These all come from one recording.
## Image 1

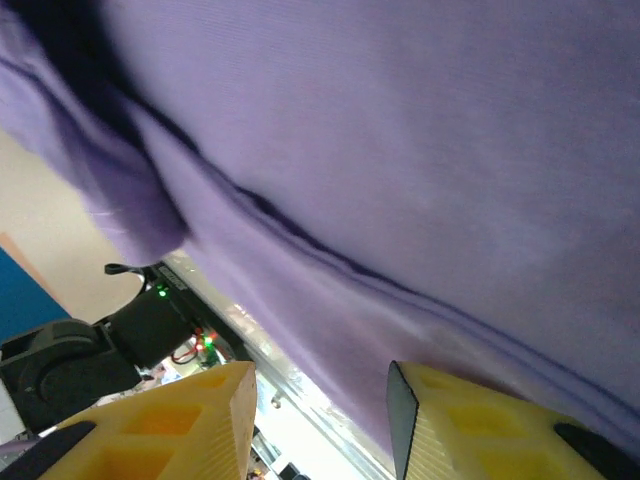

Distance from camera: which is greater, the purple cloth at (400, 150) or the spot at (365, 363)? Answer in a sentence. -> Out of the purple cloth at (400, 150) and the spot at (365, 363), the one further from the camera is the spot at (365, 363).
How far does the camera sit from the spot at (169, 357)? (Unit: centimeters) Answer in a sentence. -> The spot at (169, 357) has a depth from the camera of 38.0cm.
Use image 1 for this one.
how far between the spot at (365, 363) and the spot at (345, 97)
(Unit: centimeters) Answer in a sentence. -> The real-world distance between the spot at (365, 363) and the spot at (345, 97) is approximately 7.8cm.
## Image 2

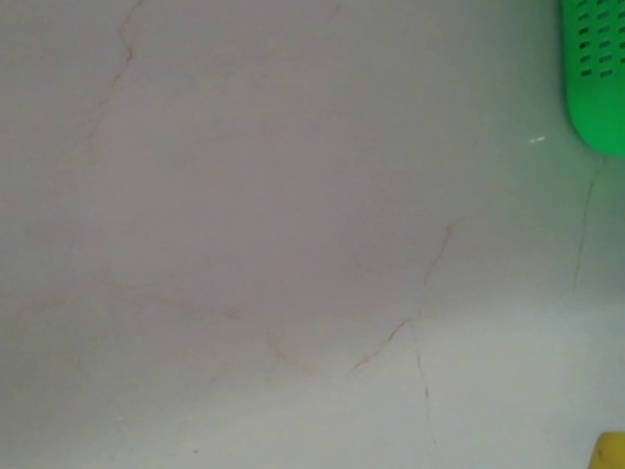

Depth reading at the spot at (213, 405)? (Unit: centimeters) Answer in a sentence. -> In this image, the depth of the spot at (213, 405) is roughly 21.2cm.
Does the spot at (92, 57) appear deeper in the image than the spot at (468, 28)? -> No.
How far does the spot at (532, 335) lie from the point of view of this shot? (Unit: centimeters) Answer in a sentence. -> The distance between the lens and the spot at (532, 335) is 31.8cm.
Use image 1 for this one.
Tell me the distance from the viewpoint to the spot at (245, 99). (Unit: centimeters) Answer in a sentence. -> The estimated depth of the spot at (245, 99) from the camera is 8.6cm.
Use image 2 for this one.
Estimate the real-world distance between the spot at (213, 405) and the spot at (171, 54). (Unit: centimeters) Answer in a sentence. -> The actual distance between the spot at (213, 405) and the spot at (171, 54) is close to 12.5cm.
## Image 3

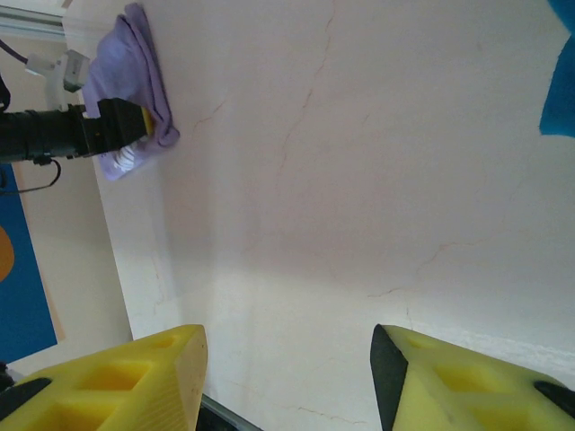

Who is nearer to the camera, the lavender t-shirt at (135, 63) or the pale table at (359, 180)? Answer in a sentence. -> Looking at the lavender t-shirt at (135, 63) and the pale table at (359, 180), what sits nearer the lens is the pale table.
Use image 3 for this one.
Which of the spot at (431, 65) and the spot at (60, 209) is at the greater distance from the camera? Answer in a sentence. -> Between the spot at (431, 65) and the spot at (60, 209), the greater distance from the camera belongs to the spot at (60, 209).
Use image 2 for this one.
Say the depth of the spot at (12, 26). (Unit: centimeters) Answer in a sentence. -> The distance between the lens and the spot at (12, 26) is 17.9cm.
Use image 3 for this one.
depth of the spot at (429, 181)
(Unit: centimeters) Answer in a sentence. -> The z-distance from the camera to the spot at (429, 181) is 24.7cm.
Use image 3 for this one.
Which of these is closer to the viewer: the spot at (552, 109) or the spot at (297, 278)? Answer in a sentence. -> Of the spot at (297, 278) and the spot at (552, 109), the one nearer the lens is the spot at (552, 109).
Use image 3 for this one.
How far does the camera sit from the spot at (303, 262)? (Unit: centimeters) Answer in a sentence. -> The distance between the lens and the spot at (303, 262) is 35.1cm.
